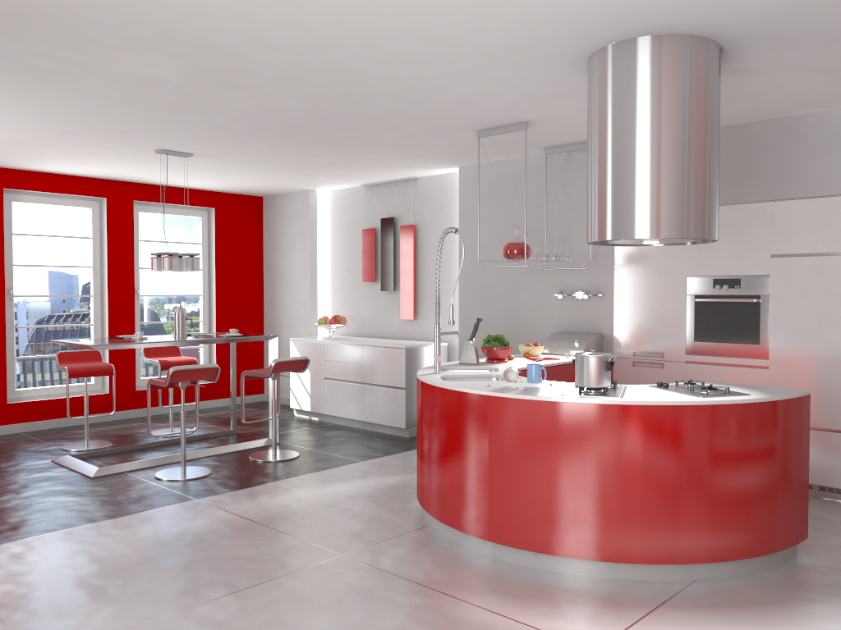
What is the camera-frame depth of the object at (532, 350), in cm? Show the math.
Edge pixels: (519, 351), (543, 348)
True size parallel to the image plane: about 19.3 cm
Size in the image = sqrt((543 - 519)^2 + (351 - 348)^2) = 24 px
Focal length: about 730 px
Depth = focal length * true size / size in the image = 730 * 19.3 / 24 = 587.0 cm
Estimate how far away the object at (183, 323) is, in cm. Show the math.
Edge pixels: (181, 302), (184, 339)
True size parallel to the image plane: about 32.4 cm
Size in the image = sqrt((184 - 181)^2 + (339 - 302)^2) = 37 px
Depth = focal length * true size / size in the image = 730 * 32.4 / 37 = 639.2 cm
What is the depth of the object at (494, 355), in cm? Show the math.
Edge pixels: (480, 348), (512, 348)
True size parallel to the image plane: about 22.9 cm
Size in the image = 512 - 480 = 32 px
Depth = focal length * true size / size in the image = 730 * 22.9 / 32 = 522.4 cm
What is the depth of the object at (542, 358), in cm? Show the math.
Edge pixels: (528, 359), (560, 357)
True size parallel to the image plane: about 24.3 cm
Size in the image = sqrt((560 - 528)^2 + (359 - 357)^2) = 32 px
Depth = focal length * true size / size in the image = 730 * 24.3 / 32 = 554.3 cm
